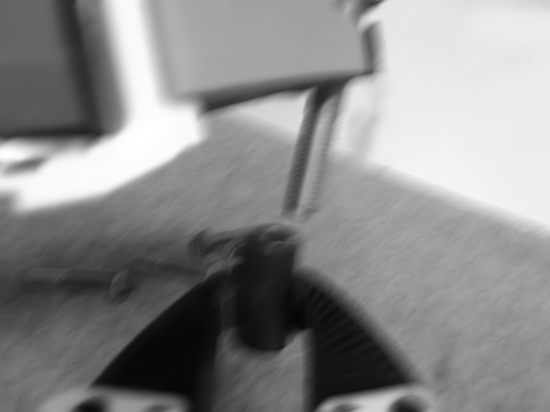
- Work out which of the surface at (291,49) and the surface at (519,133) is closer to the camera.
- The surface at (291,49)
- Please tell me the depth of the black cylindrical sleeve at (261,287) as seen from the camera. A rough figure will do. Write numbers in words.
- Eleven centimetres
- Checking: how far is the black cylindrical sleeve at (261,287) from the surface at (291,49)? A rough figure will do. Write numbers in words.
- Seven centimetres
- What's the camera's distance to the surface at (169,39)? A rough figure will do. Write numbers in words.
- Six centimetres
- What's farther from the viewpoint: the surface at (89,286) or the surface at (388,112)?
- The surface at (388,112)
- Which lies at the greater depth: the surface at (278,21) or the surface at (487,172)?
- The surface at (487,172)
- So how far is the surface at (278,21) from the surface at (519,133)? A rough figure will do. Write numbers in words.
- Forty centimetres
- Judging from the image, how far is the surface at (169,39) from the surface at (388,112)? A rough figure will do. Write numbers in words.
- Forty-three centimetres
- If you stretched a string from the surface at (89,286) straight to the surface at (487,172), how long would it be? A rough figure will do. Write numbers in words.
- Forty centimetres
